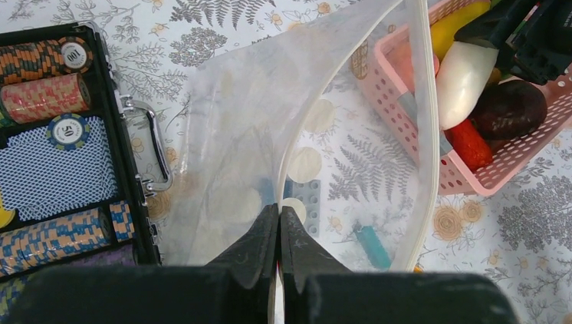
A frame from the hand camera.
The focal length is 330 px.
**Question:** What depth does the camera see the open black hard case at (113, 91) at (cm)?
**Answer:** That's 34.7 cm.

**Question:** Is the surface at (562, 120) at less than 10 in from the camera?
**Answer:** no

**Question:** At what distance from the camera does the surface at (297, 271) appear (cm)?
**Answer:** 7.6 cm or so.

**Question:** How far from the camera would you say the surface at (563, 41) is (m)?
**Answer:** It's 0.312 m away.

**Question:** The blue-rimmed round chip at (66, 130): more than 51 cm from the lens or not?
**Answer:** no

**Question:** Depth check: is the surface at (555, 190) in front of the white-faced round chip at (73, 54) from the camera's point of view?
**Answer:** no

